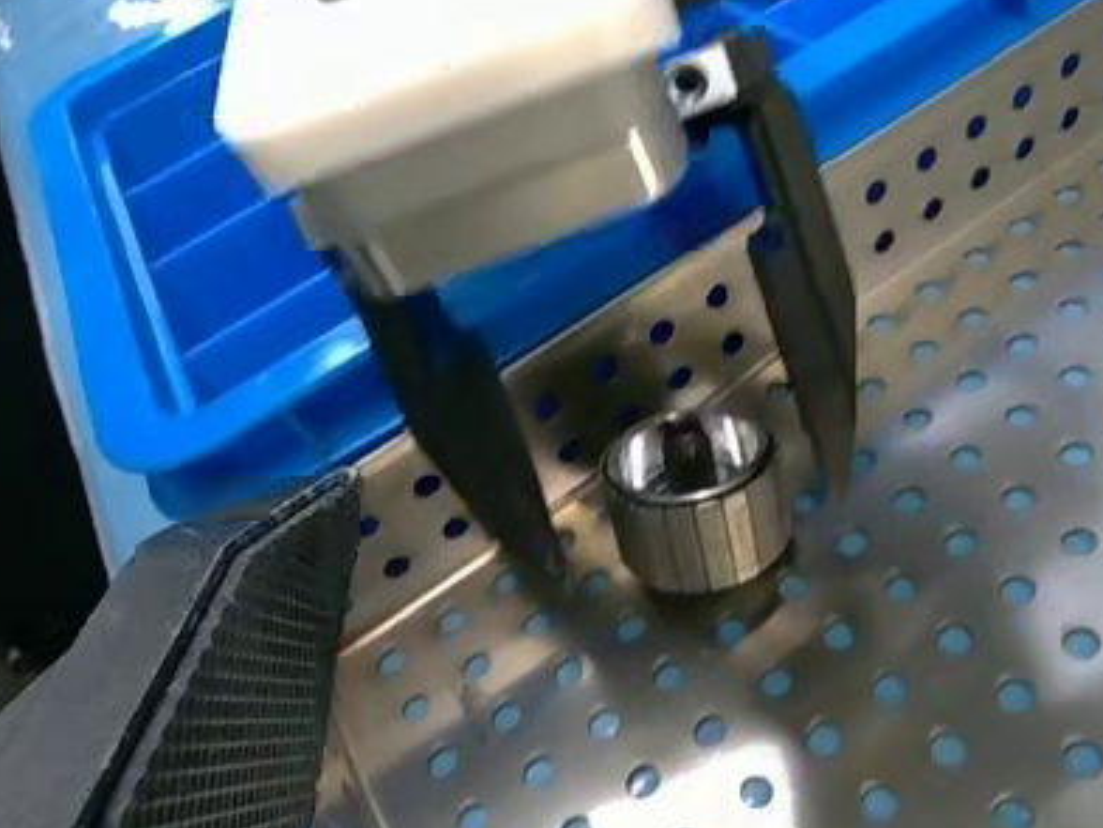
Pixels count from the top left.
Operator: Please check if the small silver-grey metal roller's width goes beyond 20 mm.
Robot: yes
